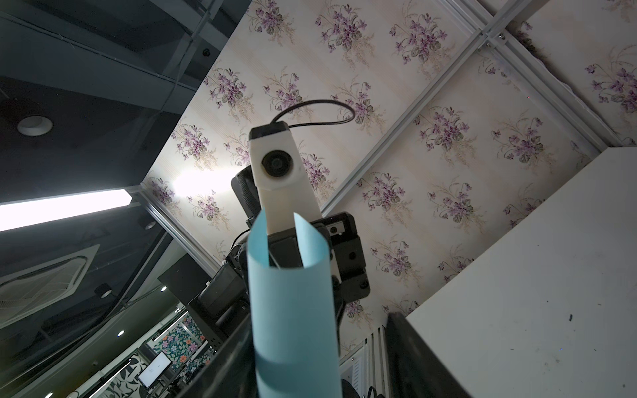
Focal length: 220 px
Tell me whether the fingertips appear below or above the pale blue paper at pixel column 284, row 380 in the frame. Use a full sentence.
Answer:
The fingertips appear above the pale blue paper at pixel column 284, row 380 in the frame.
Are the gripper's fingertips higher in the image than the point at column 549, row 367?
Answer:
Yes.
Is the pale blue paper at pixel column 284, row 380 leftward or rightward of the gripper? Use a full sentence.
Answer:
Compared with the jaws, the pale blue paper at pixel column 284, row 380 is off to the left.
